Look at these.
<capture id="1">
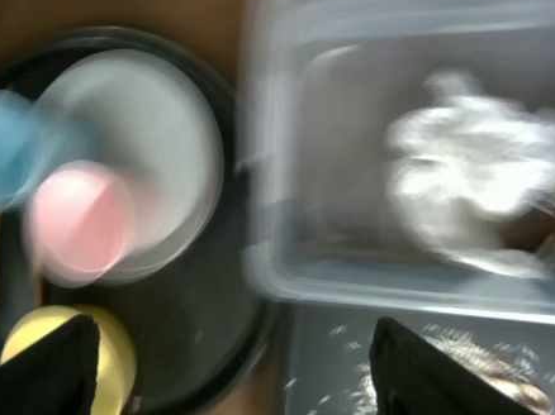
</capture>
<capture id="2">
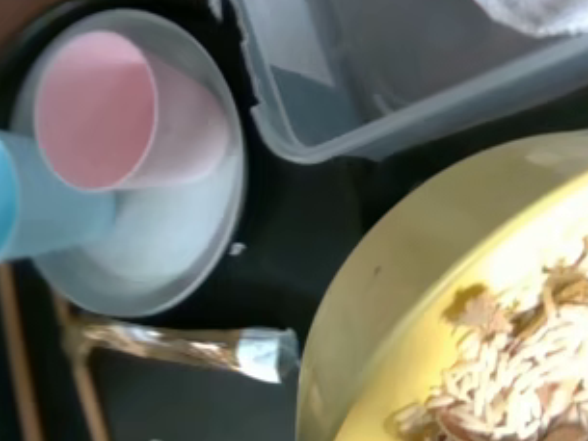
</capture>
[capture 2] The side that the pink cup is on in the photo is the left.
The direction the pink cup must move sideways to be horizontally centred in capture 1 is right.
